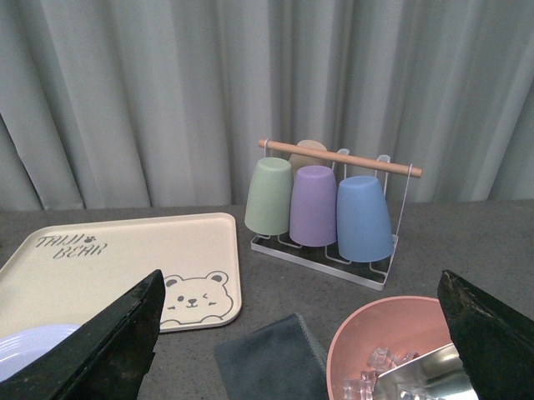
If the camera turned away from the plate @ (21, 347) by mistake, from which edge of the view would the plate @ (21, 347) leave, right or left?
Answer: left
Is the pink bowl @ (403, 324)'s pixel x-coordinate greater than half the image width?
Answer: yes
